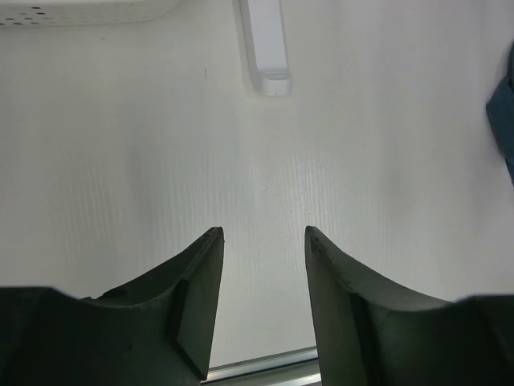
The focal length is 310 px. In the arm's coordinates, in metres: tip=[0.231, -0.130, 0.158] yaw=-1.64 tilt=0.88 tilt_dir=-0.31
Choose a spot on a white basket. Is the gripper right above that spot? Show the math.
White basket: at (79, 15)
Spot straight below the gripper: (222, 210)
Offset right in the image ≈ -0.108 m
Offset up in the image ≈ 0.147 m
Image right, in the arm's axes = (cos(yaw), sin(yaw)) = (cos(-1.64), sin(-1.64)) = (-0.069, -0.998)
Image up, in the arm's axes = (-sin(yaw), cos(yaw)) = (0.998, -0.069)
Move = offset right × image right + offset up × image up = -0.108 × (-0.069, -0.998) + 0.147 × (0.998, -0.069) = (0.154, 0.098) m
Target = tip + move = (0.231, -0.130) + (0.154, 0.098) = (0.385, -0.032) m
Length of the move = √(0.154² + 0.098²) = 0.183 m
Lined up (within 0.02 m)? 0.183 ≥ 0.02, so no
